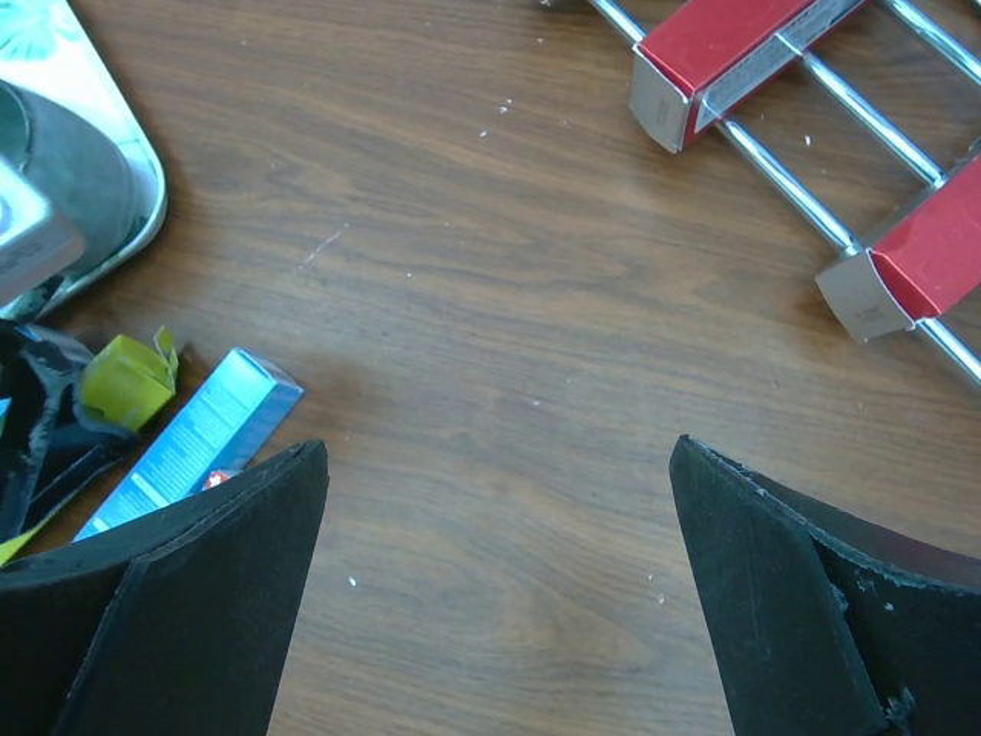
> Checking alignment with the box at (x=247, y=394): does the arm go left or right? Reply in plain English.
Aligning the TCP with the box at (x=247, y=394) requires a shift to the left.
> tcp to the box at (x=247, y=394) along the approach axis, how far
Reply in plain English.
The axial distance from the jaws to the box at (x=247, y=394) is 11.2 centimeters.
